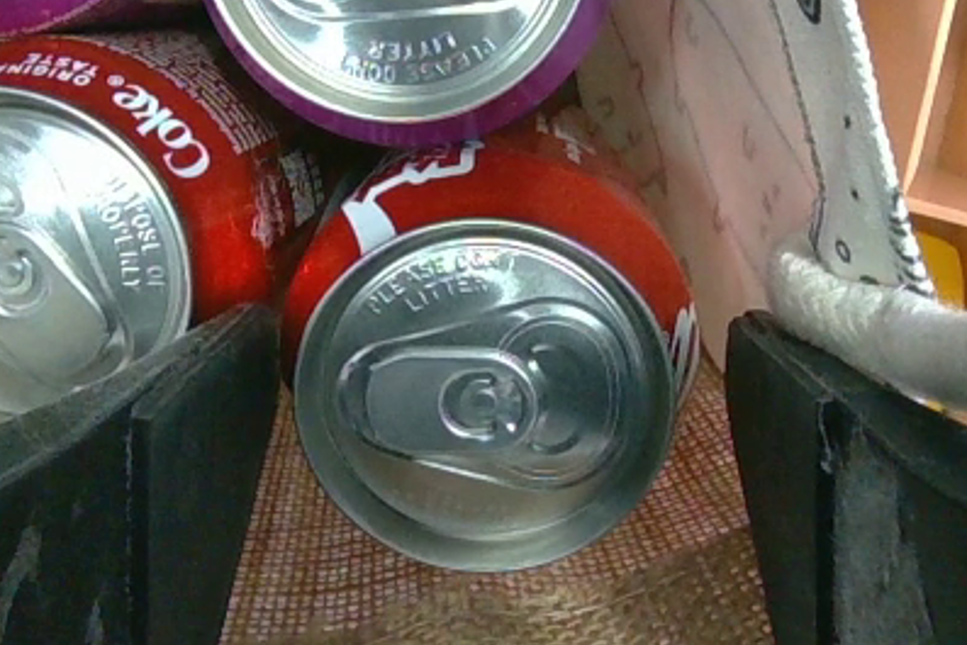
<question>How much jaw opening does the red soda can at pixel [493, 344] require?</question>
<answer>5.7 cm</answer>
